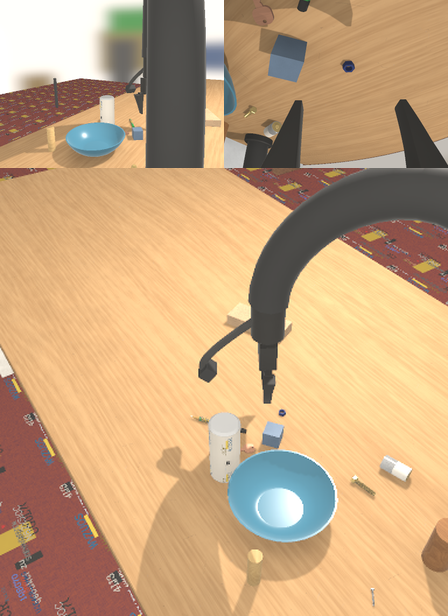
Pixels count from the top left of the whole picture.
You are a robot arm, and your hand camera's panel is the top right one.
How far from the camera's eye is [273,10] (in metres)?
0.129

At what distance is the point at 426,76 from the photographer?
0.211 meters

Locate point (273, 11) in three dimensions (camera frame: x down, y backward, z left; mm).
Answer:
(-70, -129, 58)

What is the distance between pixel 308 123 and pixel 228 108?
0.171m

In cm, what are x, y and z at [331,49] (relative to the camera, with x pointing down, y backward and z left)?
(-3.8, -17.1, 0.4)

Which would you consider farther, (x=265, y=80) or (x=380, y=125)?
(x=380, y=125)

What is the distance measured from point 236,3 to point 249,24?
1.10 inches

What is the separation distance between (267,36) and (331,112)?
0.594 feet

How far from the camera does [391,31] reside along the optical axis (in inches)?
6.01

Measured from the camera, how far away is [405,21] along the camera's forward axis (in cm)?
14.2

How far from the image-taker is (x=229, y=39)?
14.7 cm

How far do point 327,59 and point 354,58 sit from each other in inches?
1.24

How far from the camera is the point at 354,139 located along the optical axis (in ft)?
1.346

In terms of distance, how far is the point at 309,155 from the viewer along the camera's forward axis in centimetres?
57.3

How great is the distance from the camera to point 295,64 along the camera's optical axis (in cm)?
14.3
